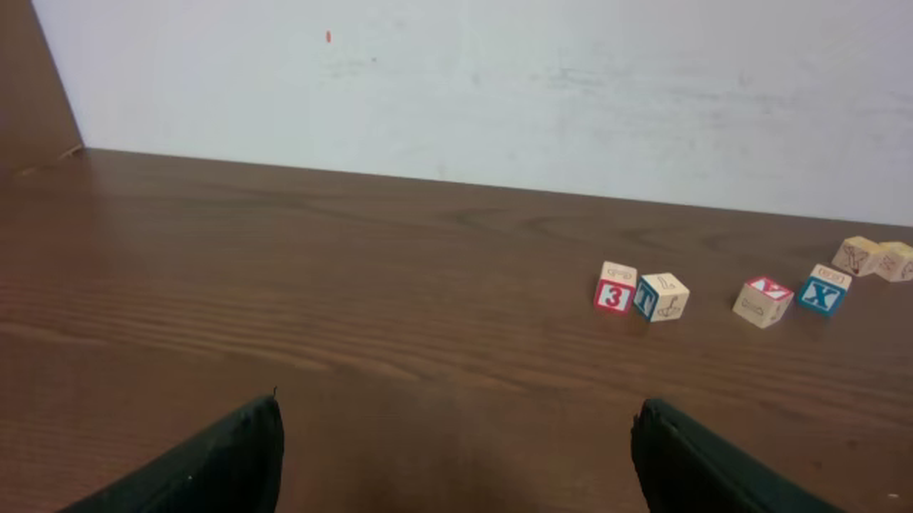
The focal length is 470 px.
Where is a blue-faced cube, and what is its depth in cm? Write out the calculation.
Pixel: (822, 294)
Endpoints: (816, 309), (832, 270)
Apparent span = sqrt((832 - 816)^2 + (309 - 270)^2) = 42 px
Real span ≈ 3.8 cm
Distance from the camera = focal length * real span / apparent span = 470 * 3.8 / 42 = 42.5 cm
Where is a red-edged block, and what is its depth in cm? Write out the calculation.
Pixel: (614, 298)
Endpoints: (597, 292), (631, 302)
Apparent span = sqrt((631 - 597)^2 + (302 - 292)^2) = 35 px
Real span ≈ 2.9 cm
Distance from the camera = focal length * real span / apparent span = 470 * 2.9 / 35 = 38.9 cm
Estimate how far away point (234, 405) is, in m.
0.289
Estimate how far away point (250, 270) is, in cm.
41.5
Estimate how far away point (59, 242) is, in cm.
43.2
